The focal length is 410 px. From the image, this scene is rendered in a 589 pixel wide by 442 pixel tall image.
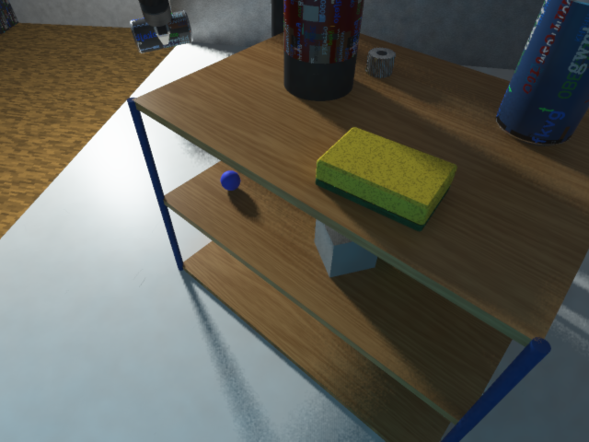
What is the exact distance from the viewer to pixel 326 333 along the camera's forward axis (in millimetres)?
545

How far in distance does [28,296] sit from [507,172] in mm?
632

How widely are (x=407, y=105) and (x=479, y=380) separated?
269 millimetres

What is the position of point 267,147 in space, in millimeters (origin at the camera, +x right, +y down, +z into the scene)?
(-25, -66, 367)

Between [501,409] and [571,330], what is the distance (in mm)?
169

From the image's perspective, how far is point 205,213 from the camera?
0.50 m

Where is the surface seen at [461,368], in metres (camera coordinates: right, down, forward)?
(0.150, 0.133, 0.372)

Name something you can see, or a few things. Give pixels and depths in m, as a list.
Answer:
- can (152,40): 0.862 m
- gear (380,63): 0.449 m
- ball (230,180): 0.514 m
- sponge (386,177): 0.301 m

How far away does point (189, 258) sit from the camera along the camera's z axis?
629mm

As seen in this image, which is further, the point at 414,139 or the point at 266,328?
the point at 266,328

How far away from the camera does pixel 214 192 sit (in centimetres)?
52.9

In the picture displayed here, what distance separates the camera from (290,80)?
0.42 metres

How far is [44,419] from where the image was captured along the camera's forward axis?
0.47 metres

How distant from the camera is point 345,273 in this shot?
0.44 metres

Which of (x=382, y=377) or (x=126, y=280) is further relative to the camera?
(x=126, y=280)

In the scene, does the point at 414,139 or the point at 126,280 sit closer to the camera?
the point at 414,139

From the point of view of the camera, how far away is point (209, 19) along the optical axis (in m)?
1.15

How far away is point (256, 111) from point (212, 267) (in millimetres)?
289
